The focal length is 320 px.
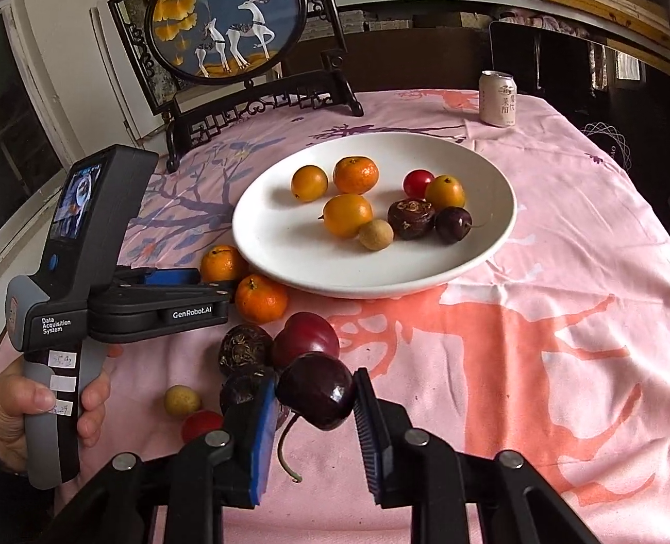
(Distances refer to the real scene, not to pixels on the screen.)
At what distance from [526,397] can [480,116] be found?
1.572 feet

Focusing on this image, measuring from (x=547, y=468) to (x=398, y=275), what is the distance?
166 millimetres

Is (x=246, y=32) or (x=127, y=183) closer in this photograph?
(x=127, y=183)

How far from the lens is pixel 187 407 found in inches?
6.63

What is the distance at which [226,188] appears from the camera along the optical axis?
406 millimetres

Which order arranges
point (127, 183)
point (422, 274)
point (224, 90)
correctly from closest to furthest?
point (127, 183) → point (422, 274) → point (224, 90)

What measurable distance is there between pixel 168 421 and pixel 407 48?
1289 mm

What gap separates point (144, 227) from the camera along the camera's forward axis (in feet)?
1.285

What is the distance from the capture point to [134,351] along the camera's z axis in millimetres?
228

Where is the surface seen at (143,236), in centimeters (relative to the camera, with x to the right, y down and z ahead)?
(-25.8, -5.3, 37.2)

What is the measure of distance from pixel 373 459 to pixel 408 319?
14.3cm

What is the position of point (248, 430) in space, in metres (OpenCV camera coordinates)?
(-0.024, 0.044, 0.079)

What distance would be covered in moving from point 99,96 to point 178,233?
4.354 feet

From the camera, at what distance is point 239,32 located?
45.4cm

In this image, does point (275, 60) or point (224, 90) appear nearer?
point (275, 60)

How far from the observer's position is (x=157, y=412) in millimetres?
182

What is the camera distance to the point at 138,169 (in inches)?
5.34

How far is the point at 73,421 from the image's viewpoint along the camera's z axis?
0.127 metres

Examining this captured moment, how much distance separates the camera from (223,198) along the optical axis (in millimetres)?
384

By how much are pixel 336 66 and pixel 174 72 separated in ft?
1.035

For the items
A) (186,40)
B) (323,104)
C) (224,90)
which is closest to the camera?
(186,40)

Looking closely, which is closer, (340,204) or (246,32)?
(340,204)

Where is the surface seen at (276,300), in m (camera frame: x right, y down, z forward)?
(-0.041, 0.020, 0.220)
